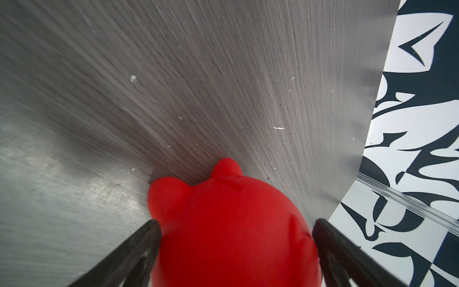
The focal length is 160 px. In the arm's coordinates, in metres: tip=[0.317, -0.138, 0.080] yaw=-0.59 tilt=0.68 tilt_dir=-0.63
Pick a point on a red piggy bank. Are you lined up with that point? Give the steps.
Red piggy bank: pixel (238, 237)
Going straight down, the gripper lands at: (186, 172)
Error right in the picture ≈ -0.009 m (measured parallel to the ground, though from here the point appears right of the landing spot)
Error up in the picture ≈ 0.018 m (measured parallel to the ground, though from here the point appears below the landing spot)
Picture right, in the arm's axes = (cos(yaw), sin(yaw)) = (cos(-0.59), sin(-0.59)) = (0.831, -0.556)
Picture up, in the arm's axes = (-sin(yaw), cos(yaw)) = (0.556, 0.831)
Move = error right * picture right + error up * picture up = -0.009 * (0.831, -0.556) + 0.018 * (0.556, 0.831) = (0.003, 0.020) m
Goal = tip + move = (0.317, -0.138) + (0.003, 0.020) = (0.320, -0.118) m
Length of the move = sqrt(0.003^2 + 0.020^2) = 0.02022 m
Lined up (within 0.02 m)? 0.02022 >= 0.02, so no
